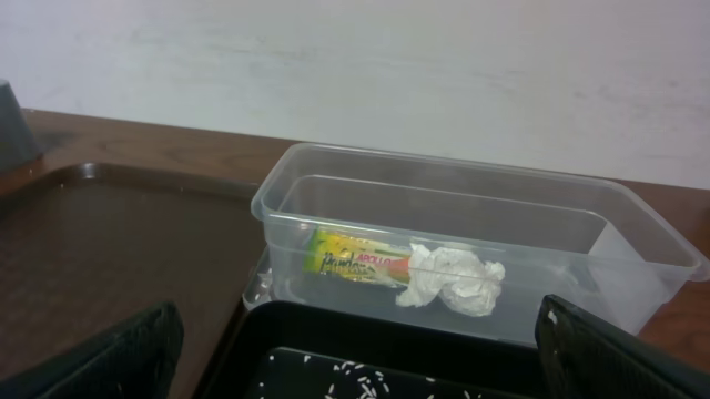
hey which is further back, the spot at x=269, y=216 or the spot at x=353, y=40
The spot at x=353, y=40 is further away.
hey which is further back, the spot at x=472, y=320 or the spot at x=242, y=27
The spot at x=242, y=27 is further away.
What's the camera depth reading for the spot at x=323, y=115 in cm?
The spot at x=323, y=115 sits about 60.1 cm away.
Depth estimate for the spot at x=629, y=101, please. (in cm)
About 53.7 cm from the camera.
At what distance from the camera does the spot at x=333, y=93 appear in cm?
I'd estimate 58.1 cm.
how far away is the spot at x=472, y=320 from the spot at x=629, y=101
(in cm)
Somewhere around 48.0 cm.
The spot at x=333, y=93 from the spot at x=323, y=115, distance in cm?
I'd say 4.1 cm.
